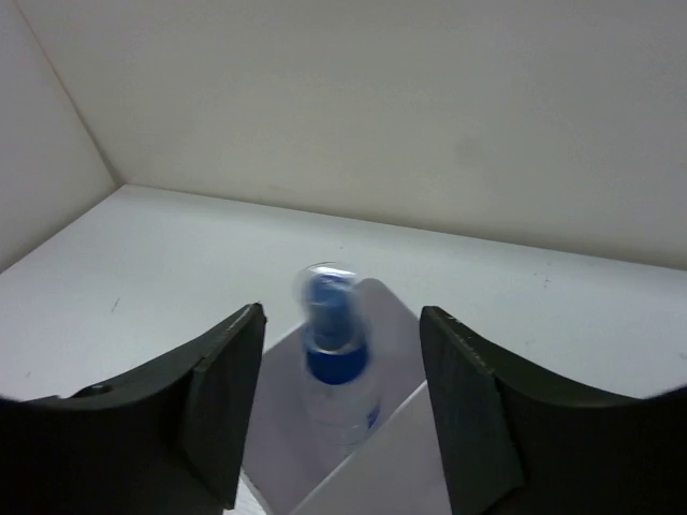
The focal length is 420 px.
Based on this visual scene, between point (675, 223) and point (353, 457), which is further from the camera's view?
point (675, 223)

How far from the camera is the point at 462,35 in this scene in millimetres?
300

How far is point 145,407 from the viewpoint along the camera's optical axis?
65 millimetres

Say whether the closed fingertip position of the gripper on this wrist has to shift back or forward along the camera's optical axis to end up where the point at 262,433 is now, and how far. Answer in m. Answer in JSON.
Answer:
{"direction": "forward", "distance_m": 0.024}

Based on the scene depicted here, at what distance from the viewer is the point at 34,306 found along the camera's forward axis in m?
0.43

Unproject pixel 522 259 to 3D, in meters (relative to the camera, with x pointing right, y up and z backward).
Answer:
(0.165, -0.003, -0.381)

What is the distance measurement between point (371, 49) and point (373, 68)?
1.4 centimetres

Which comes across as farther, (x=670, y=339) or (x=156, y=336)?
(x=156, y=336)

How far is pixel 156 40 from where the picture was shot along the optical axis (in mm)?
415

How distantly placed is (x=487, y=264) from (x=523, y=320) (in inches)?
2.66

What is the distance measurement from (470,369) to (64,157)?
609mm

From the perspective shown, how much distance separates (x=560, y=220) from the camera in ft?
1.20

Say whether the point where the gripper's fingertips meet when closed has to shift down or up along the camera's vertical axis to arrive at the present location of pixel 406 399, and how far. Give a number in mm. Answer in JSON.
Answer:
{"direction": "down", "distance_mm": 37}

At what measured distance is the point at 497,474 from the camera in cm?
7.6

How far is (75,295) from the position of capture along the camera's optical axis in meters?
0.44

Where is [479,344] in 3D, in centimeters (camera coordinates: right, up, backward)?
(3.4, -2.2, -10.2)

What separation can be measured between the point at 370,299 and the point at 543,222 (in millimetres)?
251

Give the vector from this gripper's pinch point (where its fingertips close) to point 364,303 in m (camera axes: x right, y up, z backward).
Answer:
(0.011, -0.001, -0.046)

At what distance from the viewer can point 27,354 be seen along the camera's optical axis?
383 mm

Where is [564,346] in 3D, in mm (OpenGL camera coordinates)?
(164, -66, -307)

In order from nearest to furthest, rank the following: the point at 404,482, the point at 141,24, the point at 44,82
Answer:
the point at 404,482 → the point at 141,24 → the point at 44,82

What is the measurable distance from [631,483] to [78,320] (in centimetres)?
46.2

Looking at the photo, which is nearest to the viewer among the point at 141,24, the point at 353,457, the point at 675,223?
the point at 353,457

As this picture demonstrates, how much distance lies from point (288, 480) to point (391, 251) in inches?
10.89

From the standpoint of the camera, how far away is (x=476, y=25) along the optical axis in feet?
0.96

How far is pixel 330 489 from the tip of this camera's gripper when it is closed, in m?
0.06

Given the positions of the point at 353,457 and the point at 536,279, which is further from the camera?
the point at 536,279
